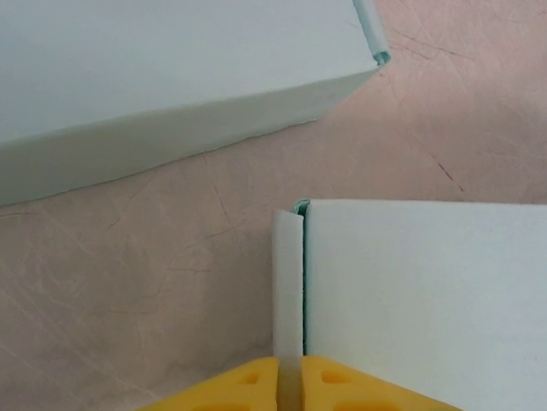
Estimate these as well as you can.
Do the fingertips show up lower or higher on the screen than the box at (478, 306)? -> Lower
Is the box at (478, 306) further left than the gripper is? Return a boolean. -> False
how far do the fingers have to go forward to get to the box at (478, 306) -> 18 millimeters
